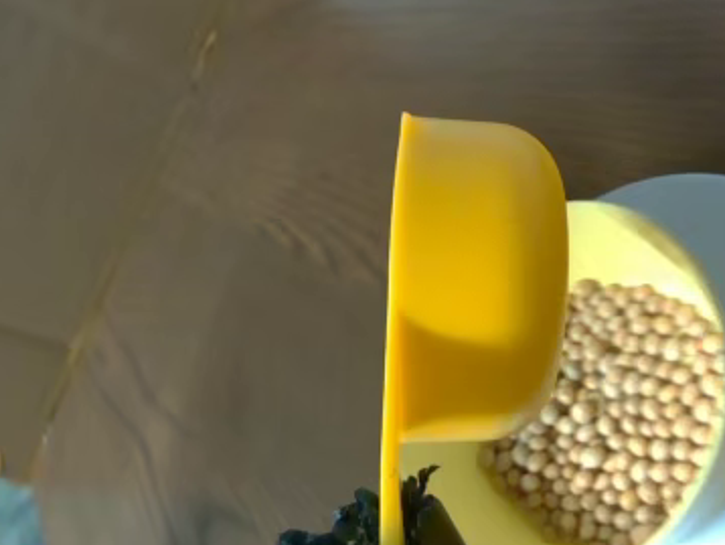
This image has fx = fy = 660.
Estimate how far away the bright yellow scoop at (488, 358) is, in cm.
11.0
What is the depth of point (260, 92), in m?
0.678
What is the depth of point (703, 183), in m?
0.225
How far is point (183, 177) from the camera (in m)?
0.784
